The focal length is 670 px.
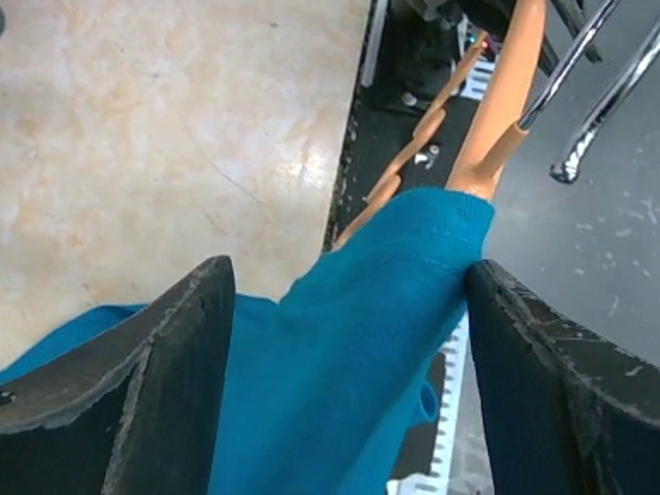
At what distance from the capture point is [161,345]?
10.0cm

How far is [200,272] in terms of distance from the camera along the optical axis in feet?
0.459

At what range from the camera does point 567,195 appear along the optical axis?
1.964ft

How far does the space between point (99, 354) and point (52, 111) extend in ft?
1.830

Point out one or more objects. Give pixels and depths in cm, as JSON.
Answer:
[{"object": "t-shirt", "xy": [306, 412], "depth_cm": 14.3}]

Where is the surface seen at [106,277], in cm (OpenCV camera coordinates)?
(-18.8, 2.5, 57.0)

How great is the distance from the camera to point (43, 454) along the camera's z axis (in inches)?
2.47

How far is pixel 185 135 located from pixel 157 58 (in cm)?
7.9

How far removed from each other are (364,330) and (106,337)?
5.7 cm

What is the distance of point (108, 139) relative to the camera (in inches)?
23.23

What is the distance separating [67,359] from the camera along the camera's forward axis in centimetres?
9.5

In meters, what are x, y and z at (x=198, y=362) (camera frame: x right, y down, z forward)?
(-0.023, 0.020, 0.120)

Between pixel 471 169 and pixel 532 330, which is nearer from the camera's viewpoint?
pixel 532 330

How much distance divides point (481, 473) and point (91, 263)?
14.47 inches

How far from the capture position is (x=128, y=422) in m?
0.085

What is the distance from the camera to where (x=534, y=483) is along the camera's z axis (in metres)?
0.100

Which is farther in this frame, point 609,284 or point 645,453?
point 609,284

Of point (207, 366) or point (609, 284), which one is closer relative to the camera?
point (207, 366)
